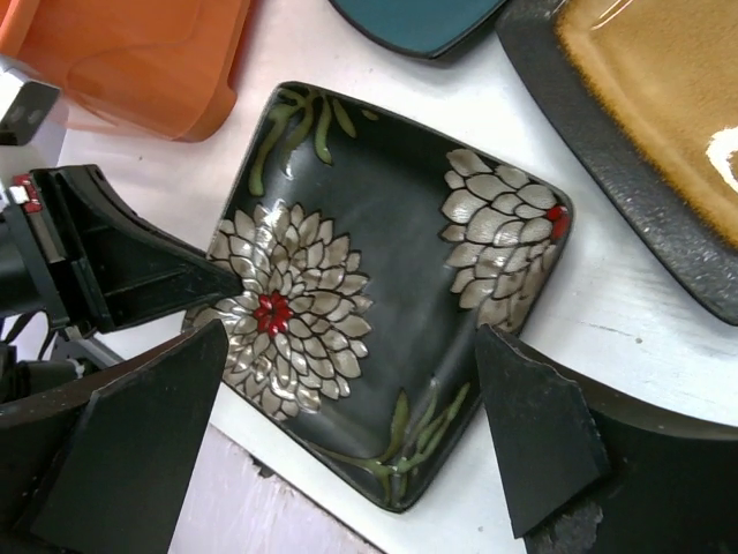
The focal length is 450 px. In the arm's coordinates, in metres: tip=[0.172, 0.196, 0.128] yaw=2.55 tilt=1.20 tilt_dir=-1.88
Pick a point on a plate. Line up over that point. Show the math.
Plate: pixel (392, 290)
Spot straight below the gripper: (485, 354)
Error right in the image ≈ -0.050 m
Error up in the image ≈ 0.039 m
Image right, in the arm's axes = (cos(yaw), sin(yaw)) = (cos(2.55), sin(2.55)) = (-0.830, 0.558)
Image up, in the arm's axes = (-sin(yaw), cos(yaw)) = (-0.558, -0.830)
Move = error right × image right + error up × image up = -0.050 × (-0.830, 0.558) + 0.039 × (-0.558, -0.830) = (0.020, -0.060) m
New position = tip + move = (0.172, 0.196) + (0.020, -0.060) = (0.192, 0.136) m
Length of the move = √(0.020² + (-0.060)²) = 0.063 m
Already lined up (within 0.02 m)? 0.063 ≥ 0.02, so no
